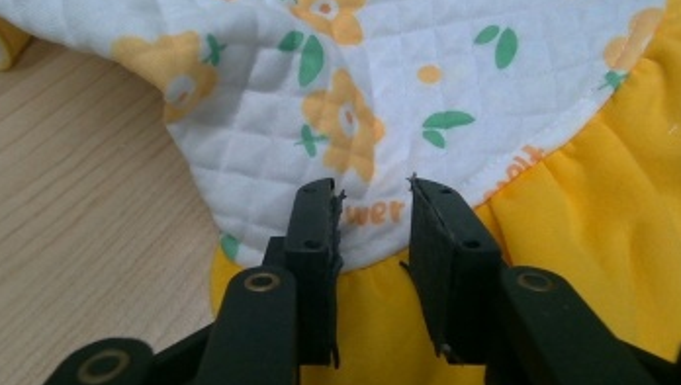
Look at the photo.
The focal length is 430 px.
<question>How far back from the lens is the white quilted bodice at (376, 75) (centimeters)? Number only.</question>
<answer>12.8</answer>
<question>I want to know how far the white quilted bodice at (376, 75) is from the surface at (294, 83). (Unit: centimeters) Number only.</question>
<answer>3.4</answer>
<question>The surface at (143, 319) is how far from the camera (centimeters)? Number only.</question>
<answer>10.8</answer>
<question>What depth does the camera see the surface at (42, 202) at (centimeters)? Number only.</question>
<answer>11.8</answer>
<question>I'd like to know how much farther the surface at (28, 143) is than the surface at (249, 65) from where the camera is. (Unit: centimeters) Number only.</question>
<answer>2.6</answer>
<question>hey which is further back, the surface at (505, 280) or the surface at (42, 274)</question>
<answer>surface at (42, 274)</answer>
